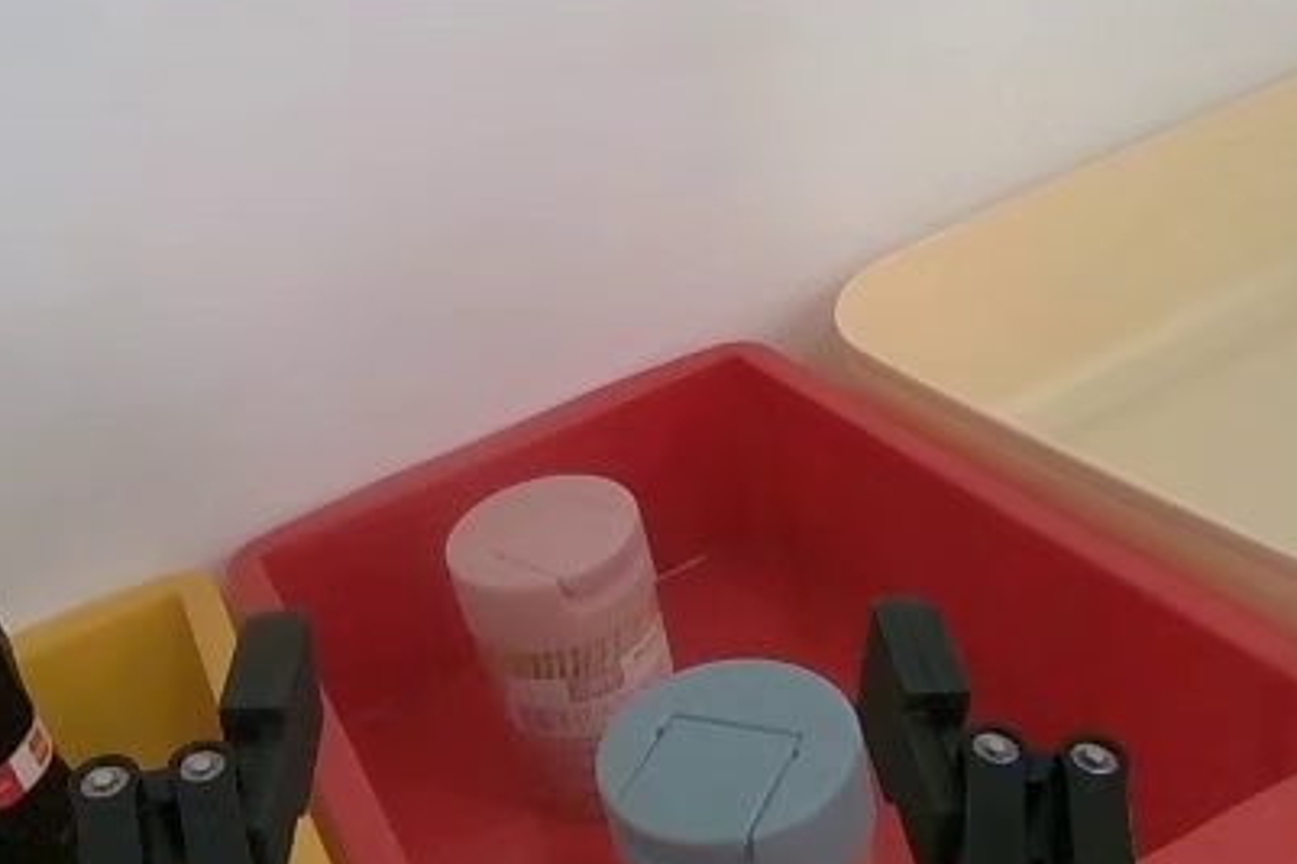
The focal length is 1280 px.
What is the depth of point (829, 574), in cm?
40.4
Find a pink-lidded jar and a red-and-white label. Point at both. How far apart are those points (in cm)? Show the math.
Pink-lidded jar: pixel (557, 606), depth ≈ 31.0 cm
Red-and-white label: pixel (17, 768), depth ≈ 28.3 cm
Difference in the image plane ≈ 12.5 cm
Depth difference = 31.0 − 28.3 = 2.7 cm
Distance = √(difference in the image plane² + depth difference²) = √(12.5² + 2.7²) = 12.8 cm
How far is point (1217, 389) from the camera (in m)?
0.486
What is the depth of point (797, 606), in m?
0.411
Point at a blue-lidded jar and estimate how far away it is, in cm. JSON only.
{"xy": [726, 787], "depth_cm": 23.2}
